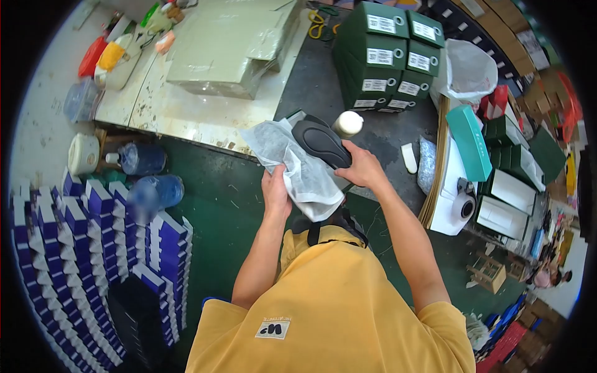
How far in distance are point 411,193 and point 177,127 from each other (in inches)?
40.84

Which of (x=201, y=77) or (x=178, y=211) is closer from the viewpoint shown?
(x=201, y=77)

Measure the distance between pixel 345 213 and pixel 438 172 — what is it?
1.318 feet

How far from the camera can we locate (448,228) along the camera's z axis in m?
0.588

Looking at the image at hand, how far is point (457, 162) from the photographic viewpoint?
1.742 ft

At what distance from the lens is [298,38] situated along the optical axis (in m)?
0.618

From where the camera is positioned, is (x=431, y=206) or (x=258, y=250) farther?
(x=431, y=206)

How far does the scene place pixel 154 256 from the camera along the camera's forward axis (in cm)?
125.9

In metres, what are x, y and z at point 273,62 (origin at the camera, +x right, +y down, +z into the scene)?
(-0.095, -0.448, 0.530)

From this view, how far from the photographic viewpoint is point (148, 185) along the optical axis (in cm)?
105.5

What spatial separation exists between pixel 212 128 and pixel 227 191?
0.843 meters

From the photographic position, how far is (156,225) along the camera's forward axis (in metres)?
1.230

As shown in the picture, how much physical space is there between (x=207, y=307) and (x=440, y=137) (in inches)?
35.85

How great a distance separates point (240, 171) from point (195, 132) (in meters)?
0.743

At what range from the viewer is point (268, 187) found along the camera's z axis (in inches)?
15.99

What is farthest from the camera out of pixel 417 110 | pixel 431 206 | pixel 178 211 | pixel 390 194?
pixel 178 211

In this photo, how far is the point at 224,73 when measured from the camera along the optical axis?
0.450 metres

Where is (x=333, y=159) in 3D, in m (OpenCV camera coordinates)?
(0.083, -0.090, 0.480)

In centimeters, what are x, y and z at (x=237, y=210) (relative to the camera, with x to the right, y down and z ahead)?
(-50.8, 12.7, 145.3)

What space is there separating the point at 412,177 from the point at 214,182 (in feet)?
4.551

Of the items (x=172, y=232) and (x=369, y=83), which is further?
(x=172, y=232)

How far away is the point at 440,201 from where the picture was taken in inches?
21.60

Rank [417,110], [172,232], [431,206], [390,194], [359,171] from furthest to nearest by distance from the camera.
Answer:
[172,232] → [417,110] → [431,206] → [359,171] → [390,194]
